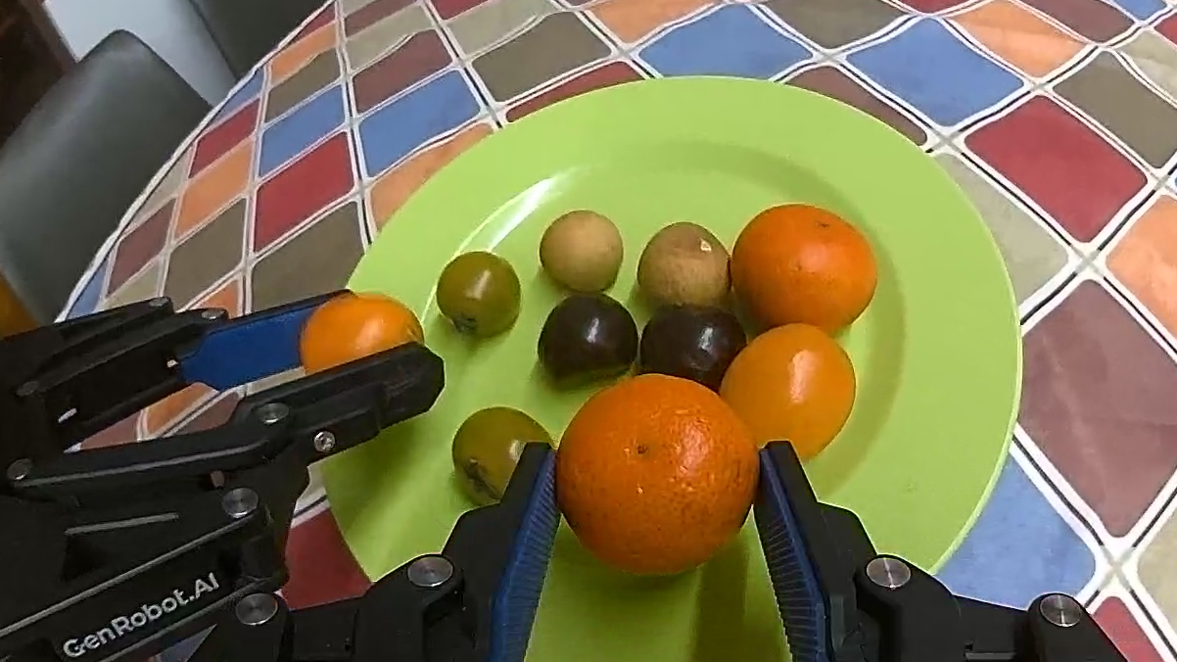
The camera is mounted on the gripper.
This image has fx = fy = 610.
Would the large orange @ (656, 466) turn out narrow enough for fingers spreading to 2.4 cm?
a. No
b. Yes
a.

To bring the green plate @ (656, 152) over to the large orange @ (656, 466), does the robot need to move it down or up in the image?
a. up
b. down
b.

does moving the green plate @ (656, 152) to the large orange @ (656, 466) mean bringing it closer to the camera or farther from the camera?
a. closer
b. farther
a.

